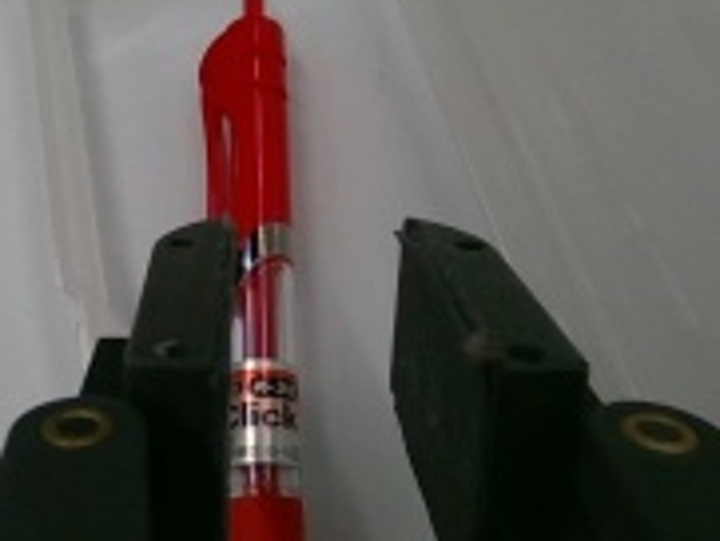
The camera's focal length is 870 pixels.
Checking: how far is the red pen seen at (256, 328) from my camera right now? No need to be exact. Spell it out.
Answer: twelve centimetres
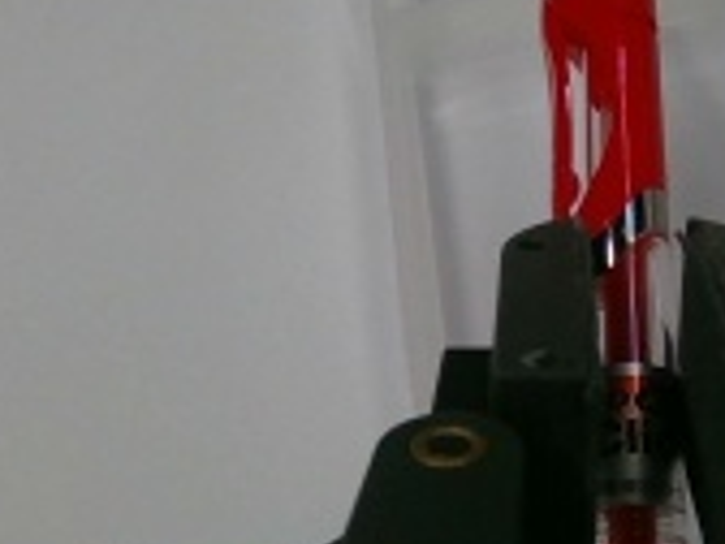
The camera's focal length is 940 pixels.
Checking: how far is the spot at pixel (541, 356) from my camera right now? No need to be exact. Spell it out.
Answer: seven centimetres
